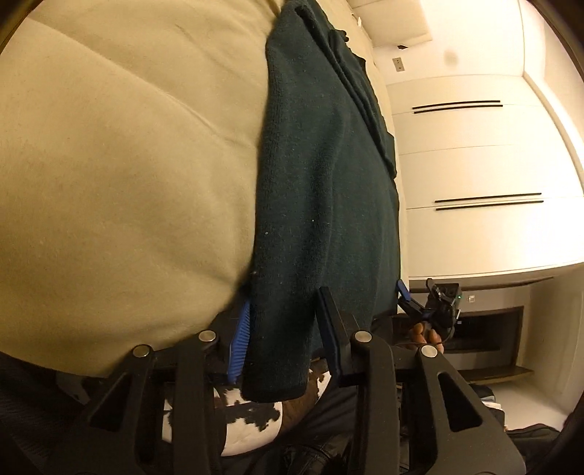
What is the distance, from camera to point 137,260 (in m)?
0.06

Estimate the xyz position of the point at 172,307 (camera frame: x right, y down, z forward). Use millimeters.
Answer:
(-43, 27, 75)

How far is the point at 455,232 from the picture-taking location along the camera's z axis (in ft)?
4.09

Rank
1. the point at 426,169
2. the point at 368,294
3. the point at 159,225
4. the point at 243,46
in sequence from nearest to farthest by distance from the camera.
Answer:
the point at 159,225 → the point at 243,46 → the point at 368,294 → the point at 426,169

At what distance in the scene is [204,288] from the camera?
0.09 m

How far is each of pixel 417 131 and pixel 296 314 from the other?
212.0cm

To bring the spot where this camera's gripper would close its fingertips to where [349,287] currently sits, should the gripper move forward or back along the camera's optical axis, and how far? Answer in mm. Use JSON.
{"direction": "forward", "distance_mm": 51}

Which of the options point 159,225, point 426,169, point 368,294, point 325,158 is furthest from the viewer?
point 426,169

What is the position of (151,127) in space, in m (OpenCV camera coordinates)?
(-0.047, -0.038, 0.061)

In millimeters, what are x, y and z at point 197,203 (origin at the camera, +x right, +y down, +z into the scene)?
(-33, -13, 80)

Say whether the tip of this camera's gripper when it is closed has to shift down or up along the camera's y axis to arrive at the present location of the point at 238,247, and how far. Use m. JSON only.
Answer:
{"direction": "up", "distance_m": 0.030}

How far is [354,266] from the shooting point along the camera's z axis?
19.1 cm

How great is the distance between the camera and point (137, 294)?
0.06 metres

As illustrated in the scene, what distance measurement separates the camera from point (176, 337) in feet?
0.25

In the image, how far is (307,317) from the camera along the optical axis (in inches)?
4.62

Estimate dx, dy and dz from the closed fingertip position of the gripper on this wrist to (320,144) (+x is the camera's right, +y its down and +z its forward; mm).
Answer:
(26, -104, 27)

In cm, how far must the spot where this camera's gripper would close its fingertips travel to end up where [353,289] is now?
8.4

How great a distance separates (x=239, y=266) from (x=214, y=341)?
0.123 ft

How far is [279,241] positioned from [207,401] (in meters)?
0.08

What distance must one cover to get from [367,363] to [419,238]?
1.66 m

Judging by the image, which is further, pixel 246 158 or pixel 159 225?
pixel 246 158

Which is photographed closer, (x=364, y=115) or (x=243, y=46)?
(x=243, y=46)

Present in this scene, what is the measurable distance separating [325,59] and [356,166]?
132 millimetres

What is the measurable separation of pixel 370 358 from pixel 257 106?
13.5 centimetres

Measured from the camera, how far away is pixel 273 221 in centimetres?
11.6

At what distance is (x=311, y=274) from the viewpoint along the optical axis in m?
0.12

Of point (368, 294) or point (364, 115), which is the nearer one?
point (368, 294)
